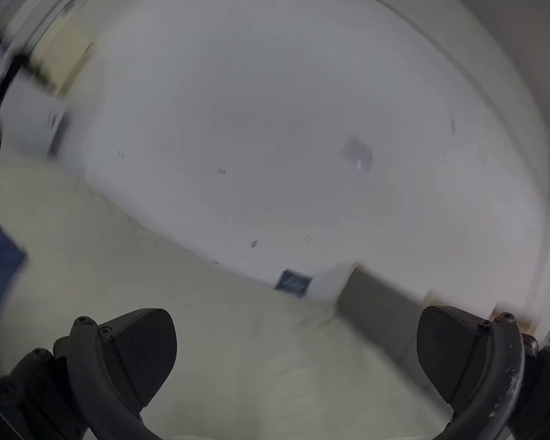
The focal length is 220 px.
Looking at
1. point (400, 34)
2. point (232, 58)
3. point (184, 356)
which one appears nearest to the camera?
point (184, 356)

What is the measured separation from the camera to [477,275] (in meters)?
1.473

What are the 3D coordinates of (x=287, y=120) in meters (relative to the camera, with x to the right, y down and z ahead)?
(0.062, -0.577, 1.164)

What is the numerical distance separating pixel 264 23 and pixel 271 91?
1.889ft

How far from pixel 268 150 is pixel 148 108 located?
31.66 inches

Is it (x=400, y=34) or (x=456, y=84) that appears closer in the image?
(x=400, y=34)

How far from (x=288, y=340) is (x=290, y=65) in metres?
1.435

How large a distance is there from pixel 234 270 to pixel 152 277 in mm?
502

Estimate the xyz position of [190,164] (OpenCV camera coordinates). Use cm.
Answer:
(-47.9, -30.4, 113.3)

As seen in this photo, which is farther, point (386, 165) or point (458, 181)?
point (458, 181)

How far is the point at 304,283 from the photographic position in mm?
1266

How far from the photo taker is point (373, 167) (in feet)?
4.097

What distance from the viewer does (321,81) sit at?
3.792ft

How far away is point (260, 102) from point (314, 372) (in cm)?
128.6

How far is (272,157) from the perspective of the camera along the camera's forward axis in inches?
46.38

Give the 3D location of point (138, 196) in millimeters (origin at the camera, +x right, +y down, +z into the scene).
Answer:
(-804, -125, 1113)

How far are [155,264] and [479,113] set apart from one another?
9.501ft

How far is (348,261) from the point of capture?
4.229 feet

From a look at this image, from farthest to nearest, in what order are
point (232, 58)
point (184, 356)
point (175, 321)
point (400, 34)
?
1. point (400, 34)
2. point (232, 58)
3. point (175, 321)
4. point (184, 356)

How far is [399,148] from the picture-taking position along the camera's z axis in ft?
4.122

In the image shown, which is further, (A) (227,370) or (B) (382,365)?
(B) (382,365)

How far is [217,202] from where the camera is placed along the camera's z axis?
1.169 meters

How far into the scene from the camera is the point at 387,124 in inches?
48.44
